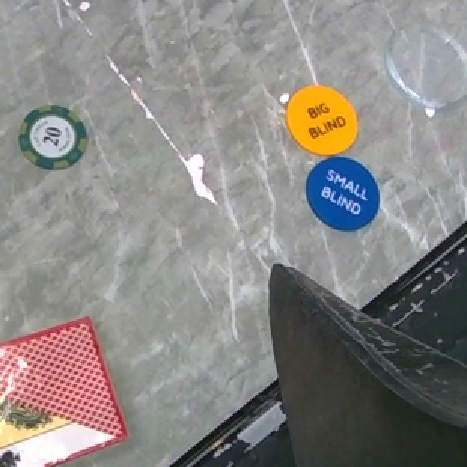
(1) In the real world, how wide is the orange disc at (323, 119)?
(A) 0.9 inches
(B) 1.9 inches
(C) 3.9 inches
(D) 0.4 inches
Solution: (B) 1.9 inches
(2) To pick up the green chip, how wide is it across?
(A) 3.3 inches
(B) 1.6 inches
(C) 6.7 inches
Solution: (B) 1.6 inches
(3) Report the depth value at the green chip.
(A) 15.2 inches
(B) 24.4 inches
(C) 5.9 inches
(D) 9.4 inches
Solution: (A) 15.2 inches
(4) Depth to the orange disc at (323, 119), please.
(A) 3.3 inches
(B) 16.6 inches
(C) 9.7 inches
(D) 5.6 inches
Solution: (B) 16.6 inches
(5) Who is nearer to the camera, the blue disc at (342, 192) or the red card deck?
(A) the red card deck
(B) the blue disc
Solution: (A) the red card deck
